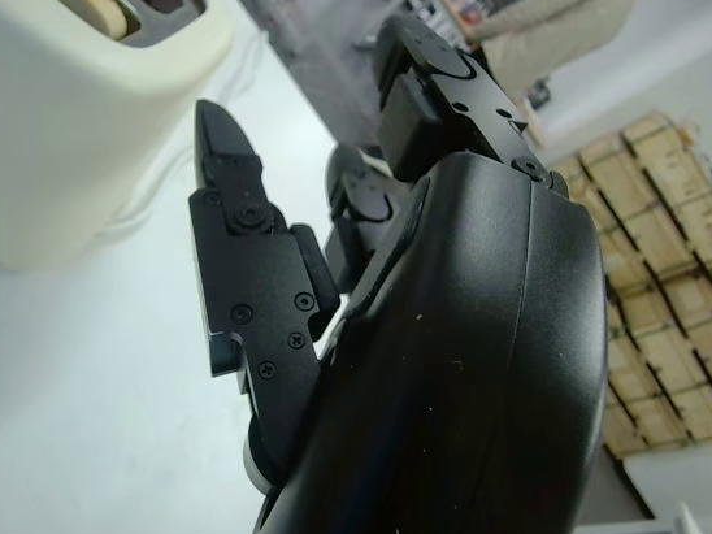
(1) the spot at column 619, row 85 further than 1 m from cam
(Y/N)
Solution: Y
(2) Where along the depth axis is the spot at column 642, row 234, counting from the camera? Measure in m.
Solution: 2.171 m
(3) Please tell me whether the spot at column 173, row 381 or the spot at column 157, row 91 is farther from the camera.
Solution: the spot at column 173, row 381
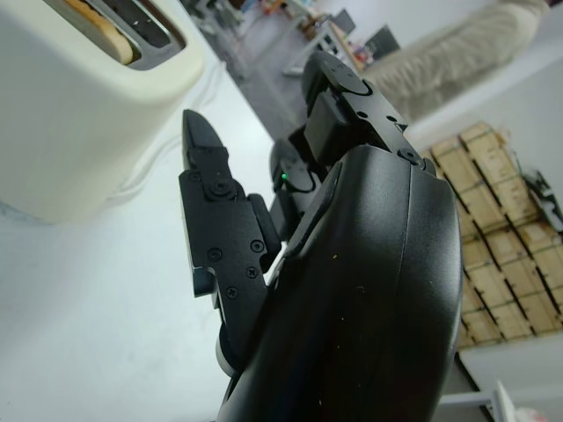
(4) the spot at column 512, row 331 further than 0.9 m from cam
(Y/N)
Solution: Y
(5) Where along the depth axis is the spot at column 542, row 129, counting from the camera? Measure in m.
Solution: 1.999 m
(6) Please tell me whether the spot at column 529, row 74 or the spot at column 305, row 38 is farther from the camera.
Solution: the spot at column 305, row 38
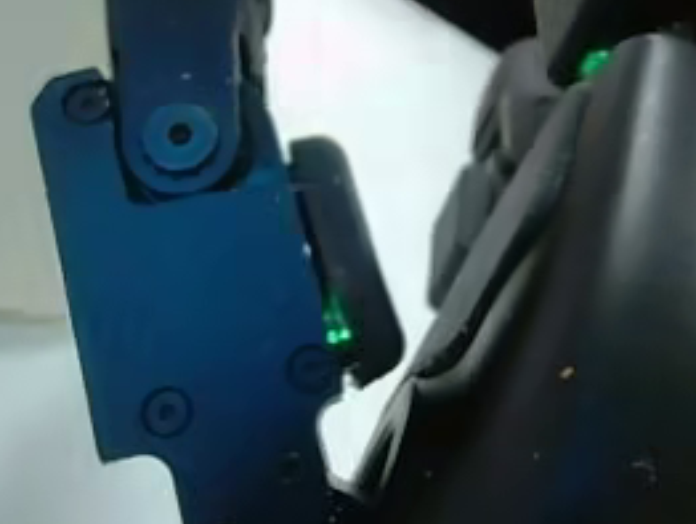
(7) the spot at column 187, row 123 further than 0.04 m from cam
(Y/N)
Solution: Y
(8) Where along the depth axis is the spot at column 662, row 238, counting from the camera? Measure in m.
Solution: 0.062 m
(9) Please tell me whether the spot at column 41, row 365 or the spot at column 232, row 517 is farther from the camera.
Solution: the spot at column 41, row 365
